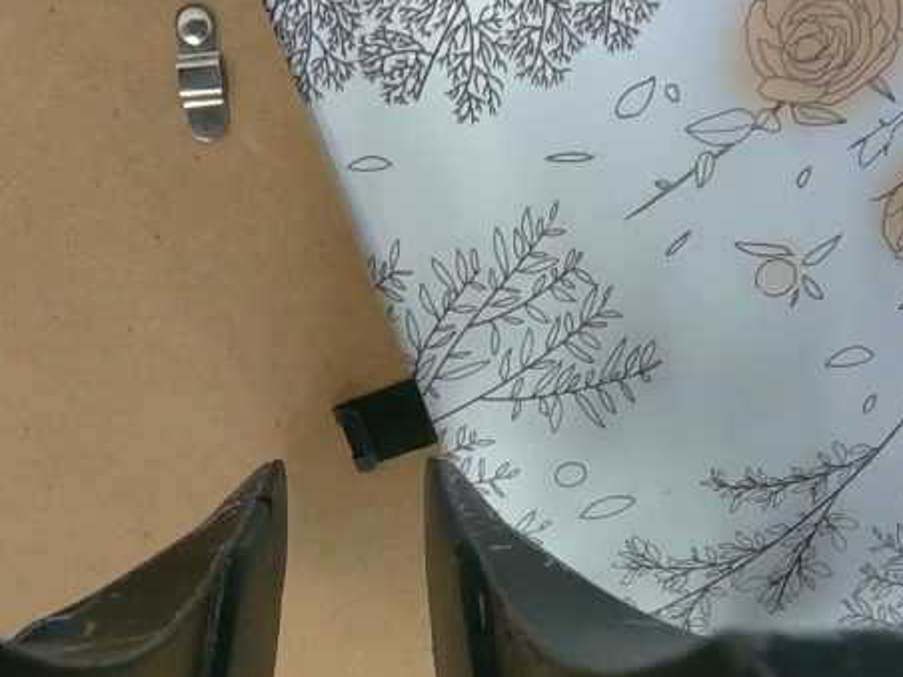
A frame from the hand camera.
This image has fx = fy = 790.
How far forward along the tool axis does the black clip sit relative to the gripper's fingertips in cm? 1.5
Give me the side offset to the black clip, measured from the fingertips. Report lengths in cm. 0.6 to the right
